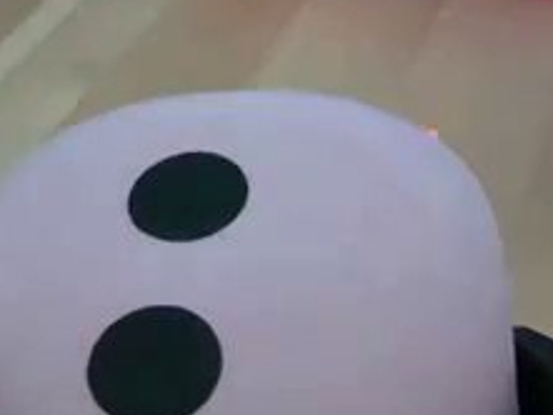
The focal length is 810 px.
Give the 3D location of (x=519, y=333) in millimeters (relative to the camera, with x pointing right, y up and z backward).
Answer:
(30, -16, -110)

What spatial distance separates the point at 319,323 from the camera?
91 millimetres

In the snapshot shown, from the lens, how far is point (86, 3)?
30.7 cm

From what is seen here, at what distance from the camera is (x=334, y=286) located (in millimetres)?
94

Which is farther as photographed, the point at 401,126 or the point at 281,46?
the point at 281,46

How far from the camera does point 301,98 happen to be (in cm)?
11.4

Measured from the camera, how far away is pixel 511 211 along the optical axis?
24.4 centimetres

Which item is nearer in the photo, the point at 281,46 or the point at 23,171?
the point at 23,171

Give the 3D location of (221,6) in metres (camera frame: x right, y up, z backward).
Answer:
(-0.022, 0.076, -0.308)

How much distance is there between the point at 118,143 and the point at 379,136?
3.5 centimetres

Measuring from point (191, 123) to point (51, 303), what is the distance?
32 mm

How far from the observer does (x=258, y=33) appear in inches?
11.70

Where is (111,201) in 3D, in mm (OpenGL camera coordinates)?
(-22, 1, -105)

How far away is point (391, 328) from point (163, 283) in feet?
0.09

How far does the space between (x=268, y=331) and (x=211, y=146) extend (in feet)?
0.10

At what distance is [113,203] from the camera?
4.12 inches

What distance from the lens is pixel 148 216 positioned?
0.10 metres

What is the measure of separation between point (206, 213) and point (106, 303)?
0.67 inches

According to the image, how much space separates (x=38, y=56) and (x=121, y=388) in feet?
0.72

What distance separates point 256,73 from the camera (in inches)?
11.07
